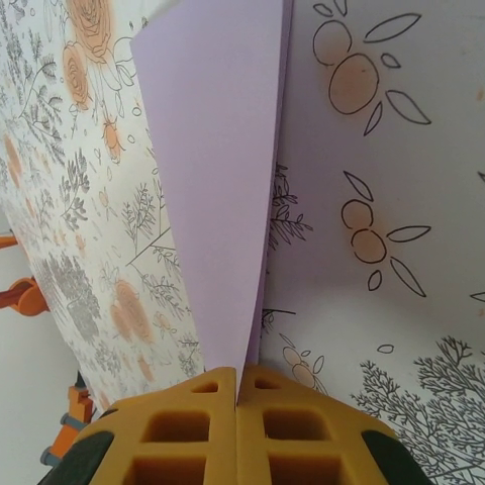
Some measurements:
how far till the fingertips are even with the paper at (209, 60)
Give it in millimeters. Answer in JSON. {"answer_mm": 56}
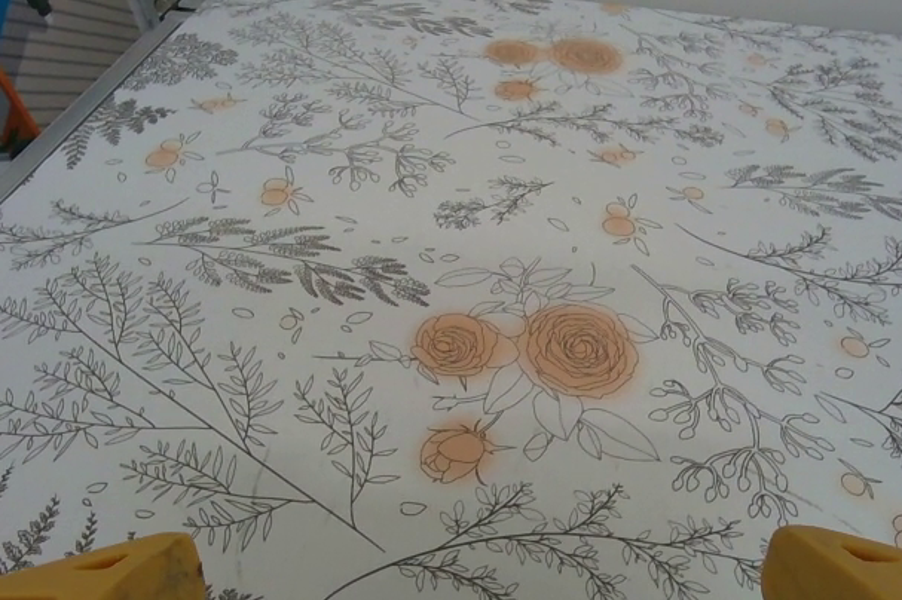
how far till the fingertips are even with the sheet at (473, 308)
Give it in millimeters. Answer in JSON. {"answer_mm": 122}
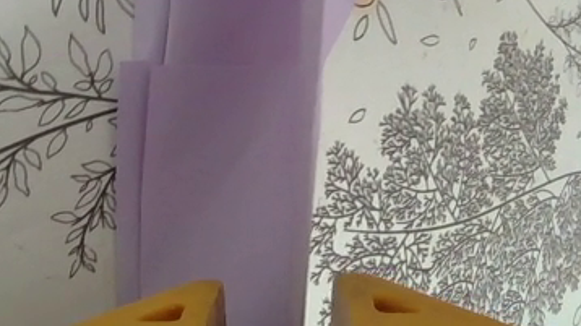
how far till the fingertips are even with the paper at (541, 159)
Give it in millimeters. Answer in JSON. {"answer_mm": 96}
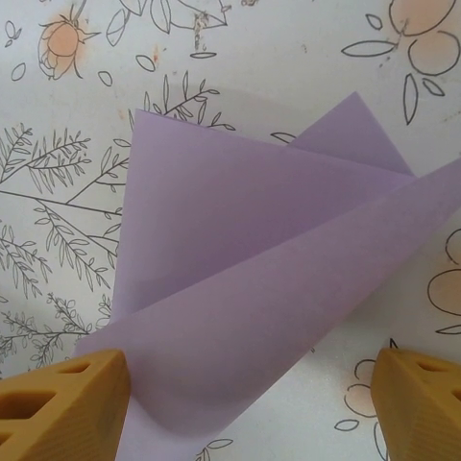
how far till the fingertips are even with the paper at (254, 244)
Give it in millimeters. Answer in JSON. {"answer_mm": 17}
